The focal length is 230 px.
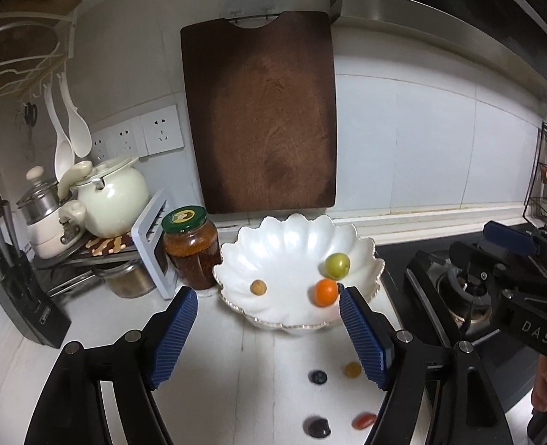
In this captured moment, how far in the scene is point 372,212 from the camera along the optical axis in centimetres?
52.1

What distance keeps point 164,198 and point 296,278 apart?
1.021ft

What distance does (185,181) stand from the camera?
0.475 meters

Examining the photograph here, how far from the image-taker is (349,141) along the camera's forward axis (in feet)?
1.426

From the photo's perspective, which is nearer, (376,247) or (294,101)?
(294,101)

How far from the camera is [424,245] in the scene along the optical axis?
0.466 m

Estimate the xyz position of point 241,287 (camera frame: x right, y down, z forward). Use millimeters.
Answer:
(-56, 116, 399)

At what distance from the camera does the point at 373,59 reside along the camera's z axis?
341 mm

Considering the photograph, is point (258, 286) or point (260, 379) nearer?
point (260, 379)

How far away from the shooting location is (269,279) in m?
0.431

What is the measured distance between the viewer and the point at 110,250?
336 millimetres

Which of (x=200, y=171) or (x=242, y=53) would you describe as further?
(x=200, y=171)

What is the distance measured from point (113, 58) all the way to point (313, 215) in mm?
577

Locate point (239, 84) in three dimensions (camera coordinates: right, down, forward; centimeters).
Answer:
(-5.7, -24.0, 35.2)

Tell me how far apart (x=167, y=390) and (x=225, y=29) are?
0.587 meters

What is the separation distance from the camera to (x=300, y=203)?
46.8 cm

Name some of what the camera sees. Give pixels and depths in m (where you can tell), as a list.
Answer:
- counter (233,369): 0.284 m
- cherry tomato (364,421)
- scalloped bowl (286,244): 0.498 m

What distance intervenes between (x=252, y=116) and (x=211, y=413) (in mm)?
469
